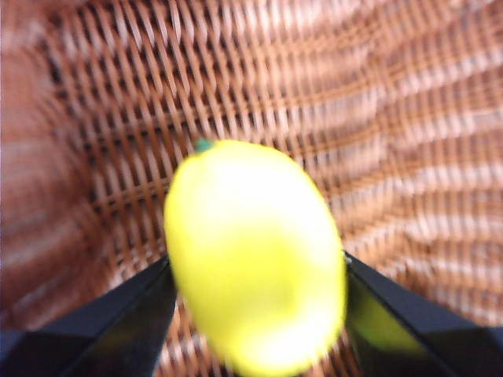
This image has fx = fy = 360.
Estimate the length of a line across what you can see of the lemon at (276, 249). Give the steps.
Actual size ≈ 5.1 cm
Edge pixels: (178, 289), (336, 226)
Size in pixels = √((336 − 178)² + (289 − 226)²) = 170 px
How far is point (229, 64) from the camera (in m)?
0.150
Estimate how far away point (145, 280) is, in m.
0.104
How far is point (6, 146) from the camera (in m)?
0.106
